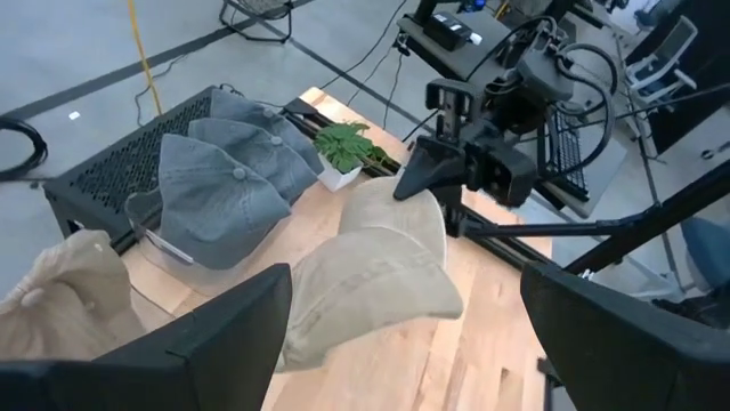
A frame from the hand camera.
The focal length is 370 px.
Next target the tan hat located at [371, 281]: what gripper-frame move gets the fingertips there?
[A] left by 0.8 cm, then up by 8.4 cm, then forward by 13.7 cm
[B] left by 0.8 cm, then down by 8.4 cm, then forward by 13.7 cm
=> B
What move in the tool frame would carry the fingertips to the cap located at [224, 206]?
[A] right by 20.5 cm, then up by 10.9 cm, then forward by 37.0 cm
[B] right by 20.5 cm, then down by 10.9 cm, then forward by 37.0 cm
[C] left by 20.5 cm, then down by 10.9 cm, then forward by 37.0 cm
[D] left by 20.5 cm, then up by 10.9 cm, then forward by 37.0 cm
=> C
